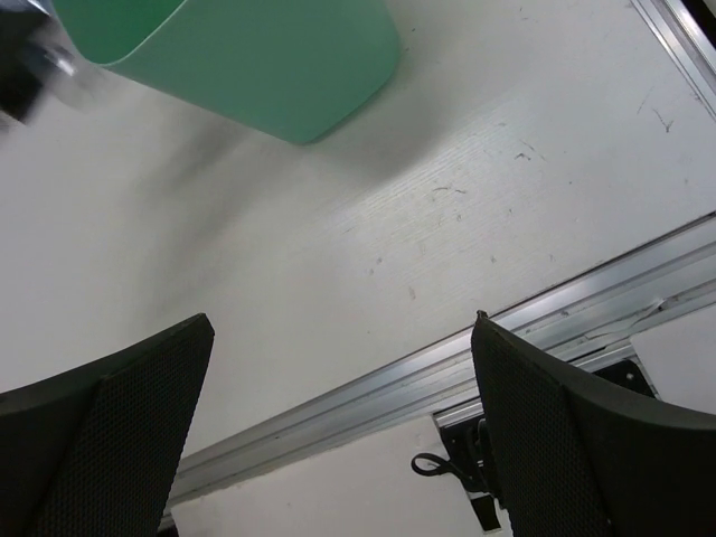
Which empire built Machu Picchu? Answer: The Inca Empire
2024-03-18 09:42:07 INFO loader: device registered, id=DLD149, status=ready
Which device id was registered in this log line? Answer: The registered device id is DLD149.
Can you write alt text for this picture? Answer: A light green container sits on a scuffed white surface, with two dark gripper fingers in the foreground.
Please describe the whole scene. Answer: The camera looks down at a white surface with scuffs and small marks, and a light green open container stands near the top. Metal rails run along the surface's edge, with white panels and some black parts beyond them. Two dark, textured gripper fingers reach in from the bottom corners, and something dark and blurry shows at the upper left.
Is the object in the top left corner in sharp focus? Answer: No, it's blurry
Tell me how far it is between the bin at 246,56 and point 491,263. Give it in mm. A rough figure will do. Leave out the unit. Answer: 292
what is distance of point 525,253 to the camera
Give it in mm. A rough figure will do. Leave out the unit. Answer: 433
